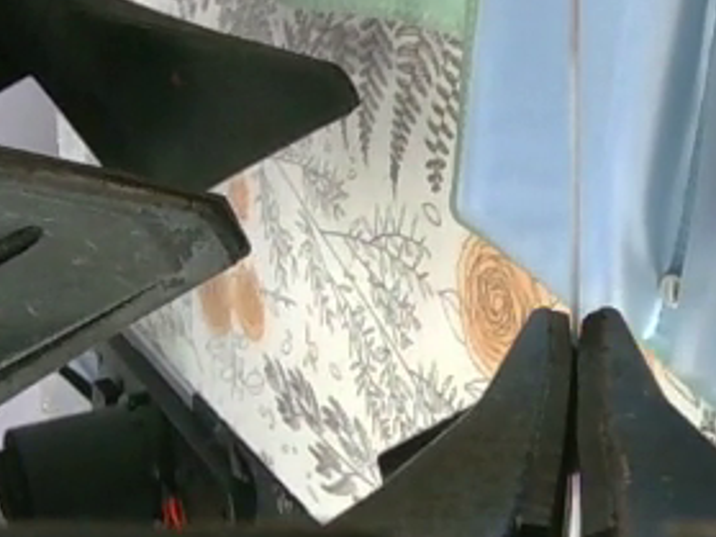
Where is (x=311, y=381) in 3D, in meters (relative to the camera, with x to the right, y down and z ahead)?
(-0.013, 0.037, 0.381)

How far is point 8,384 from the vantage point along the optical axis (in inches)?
9.02

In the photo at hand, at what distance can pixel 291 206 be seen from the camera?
14.75 inches

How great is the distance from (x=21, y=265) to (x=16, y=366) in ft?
0.068

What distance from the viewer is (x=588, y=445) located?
0.315ft

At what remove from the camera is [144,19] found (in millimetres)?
304

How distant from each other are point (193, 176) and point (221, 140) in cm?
1.4

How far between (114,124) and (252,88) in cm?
3.8

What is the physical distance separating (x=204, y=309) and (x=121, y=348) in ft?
0.393

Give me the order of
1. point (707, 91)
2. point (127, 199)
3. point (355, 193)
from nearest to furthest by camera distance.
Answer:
point (707, 91), point (127, 199), point (355, 193)

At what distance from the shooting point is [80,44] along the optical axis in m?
0.301

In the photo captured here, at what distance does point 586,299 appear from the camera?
0.719ft

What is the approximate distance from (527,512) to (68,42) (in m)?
0.247

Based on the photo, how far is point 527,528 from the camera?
0.255ft

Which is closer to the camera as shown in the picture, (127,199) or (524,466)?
(524,466)

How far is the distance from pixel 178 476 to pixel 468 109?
306 mm

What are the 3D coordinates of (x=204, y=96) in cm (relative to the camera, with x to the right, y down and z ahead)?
(-3.9, -4.6, 30.6)

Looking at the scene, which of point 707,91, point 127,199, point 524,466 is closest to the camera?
point 524,466

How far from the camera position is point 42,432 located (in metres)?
0.508

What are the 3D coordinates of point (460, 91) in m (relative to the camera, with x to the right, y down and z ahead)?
(0.024, -0.041, 0.254)

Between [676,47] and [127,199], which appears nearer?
[676,47]

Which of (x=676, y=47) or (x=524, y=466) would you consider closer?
(x=524, y=466)

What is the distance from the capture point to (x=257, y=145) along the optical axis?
0.310m
